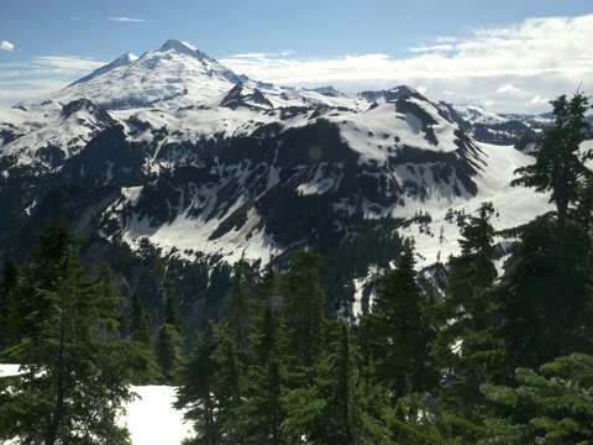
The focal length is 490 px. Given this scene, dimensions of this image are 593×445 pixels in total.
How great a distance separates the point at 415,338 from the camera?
28.3 meters

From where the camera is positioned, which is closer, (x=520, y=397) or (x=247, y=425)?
(x=520, y=397)

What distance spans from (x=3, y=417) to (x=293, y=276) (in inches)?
1027

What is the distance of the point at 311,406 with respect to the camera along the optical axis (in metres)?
15.7

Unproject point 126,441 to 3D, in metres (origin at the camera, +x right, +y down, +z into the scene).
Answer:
(-6.55, 8.47, 19.15)

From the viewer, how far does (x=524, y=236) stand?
18.3m

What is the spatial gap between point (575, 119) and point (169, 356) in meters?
58.5

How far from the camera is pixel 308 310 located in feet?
135

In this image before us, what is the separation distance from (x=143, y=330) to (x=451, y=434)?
57658 mm

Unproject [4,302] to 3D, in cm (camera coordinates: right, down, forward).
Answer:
(-2915, 797, 4983)

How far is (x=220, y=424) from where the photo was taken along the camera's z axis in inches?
1172

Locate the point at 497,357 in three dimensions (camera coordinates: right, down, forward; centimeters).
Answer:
(752, 507, 1825)

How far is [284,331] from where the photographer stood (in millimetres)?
46096

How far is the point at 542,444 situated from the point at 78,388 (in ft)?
53.0

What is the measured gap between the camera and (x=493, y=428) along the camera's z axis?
36.9ft

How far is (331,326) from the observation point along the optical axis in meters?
41.5

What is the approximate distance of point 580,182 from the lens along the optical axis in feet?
58.9

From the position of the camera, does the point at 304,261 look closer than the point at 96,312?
No

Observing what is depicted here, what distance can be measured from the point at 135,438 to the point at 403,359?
18.6m

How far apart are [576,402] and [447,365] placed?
14648mm

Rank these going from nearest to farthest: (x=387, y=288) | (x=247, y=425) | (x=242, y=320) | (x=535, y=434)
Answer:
(x=535, y=434) < (x=247, y=425) < (x=387, y=288) < (x=242, y=320)

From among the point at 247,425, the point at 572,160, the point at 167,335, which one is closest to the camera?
the point at 572,160
